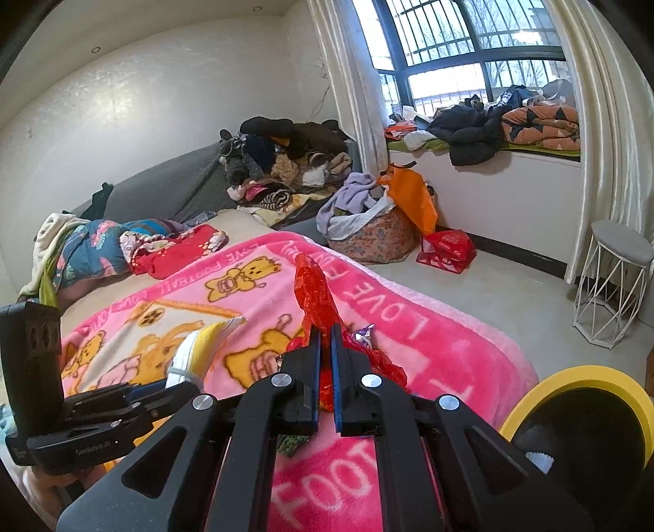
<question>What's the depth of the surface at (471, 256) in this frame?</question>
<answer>It's 1344 mm away.</answer>
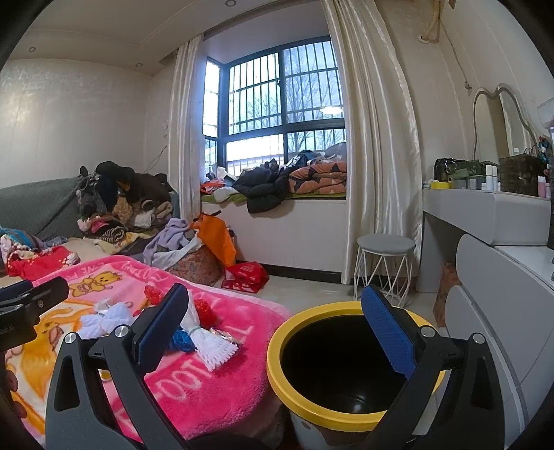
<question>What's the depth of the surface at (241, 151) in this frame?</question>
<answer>It's 2604 mm away.</answer>
